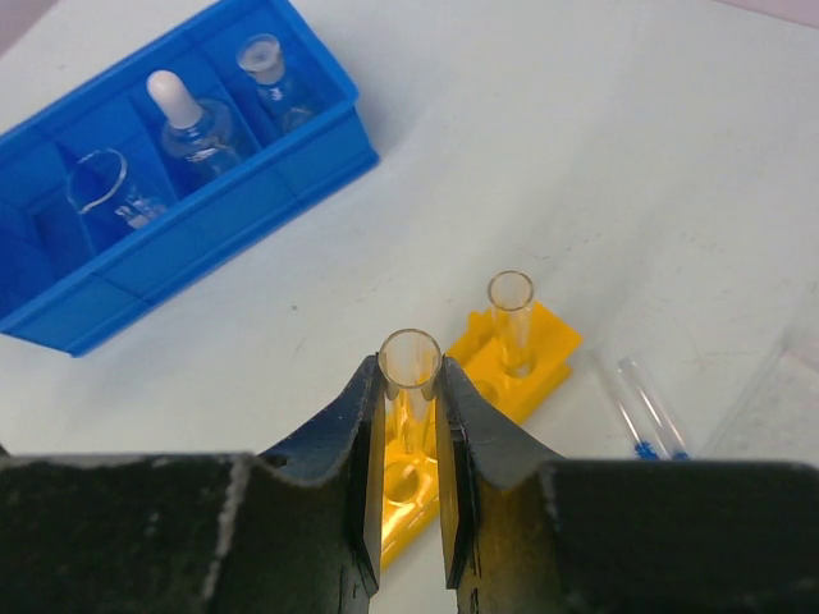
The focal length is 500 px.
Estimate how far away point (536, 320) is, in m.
0.30
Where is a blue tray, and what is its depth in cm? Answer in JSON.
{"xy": [69, 294], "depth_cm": 38.8}
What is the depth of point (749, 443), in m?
0.33
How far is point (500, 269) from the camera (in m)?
0.41
